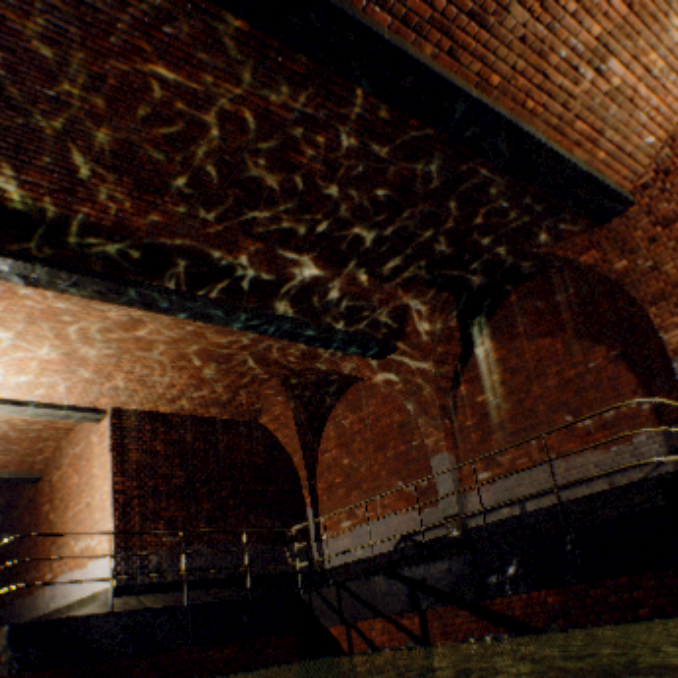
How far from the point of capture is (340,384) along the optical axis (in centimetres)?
1503

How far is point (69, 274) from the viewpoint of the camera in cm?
889

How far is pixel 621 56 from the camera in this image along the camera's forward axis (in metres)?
7.28

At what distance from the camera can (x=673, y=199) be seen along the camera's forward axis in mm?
8893

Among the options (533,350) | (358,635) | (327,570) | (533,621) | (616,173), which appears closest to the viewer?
(533,621)

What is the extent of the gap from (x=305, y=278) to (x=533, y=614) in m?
6.09

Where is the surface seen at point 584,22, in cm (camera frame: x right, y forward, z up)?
(253, 685, 314)

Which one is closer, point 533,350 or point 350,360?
point 533,350

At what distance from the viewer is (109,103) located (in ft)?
23.4

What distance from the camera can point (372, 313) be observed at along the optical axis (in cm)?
1159

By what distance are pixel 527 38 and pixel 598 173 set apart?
248 cm

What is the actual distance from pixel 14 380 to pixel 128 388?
6.80ft

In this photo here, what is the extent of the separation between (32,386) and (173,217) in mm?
5773

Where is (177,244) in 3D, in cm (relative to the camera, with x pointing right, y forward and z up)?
(-221, 916, 122)

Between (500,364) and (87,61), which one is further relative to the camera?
(500,364)

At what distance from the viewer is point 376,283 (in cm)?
1095

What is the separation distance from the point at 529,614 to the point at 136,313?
7.56m

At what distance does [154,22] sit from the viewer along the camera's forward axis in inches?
244

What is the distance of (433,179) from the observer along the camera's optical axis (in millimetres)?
8636

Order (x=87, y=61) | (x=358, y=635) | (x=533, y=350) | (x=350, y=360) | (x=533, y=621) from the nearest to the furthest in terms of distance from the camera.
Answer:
1. (x=87, y=61)
2. (x=533, y=621)
3. (x=358, y=635)
4. (x=533, y=350)
5. (x=350, y=360)

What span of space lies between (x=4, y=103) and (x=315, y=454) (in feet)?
34.9

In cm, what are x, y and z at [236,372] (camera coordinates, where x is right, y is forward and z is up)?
(-215, 1362, -82)

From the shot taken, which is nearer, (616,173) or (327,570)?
(616,173)
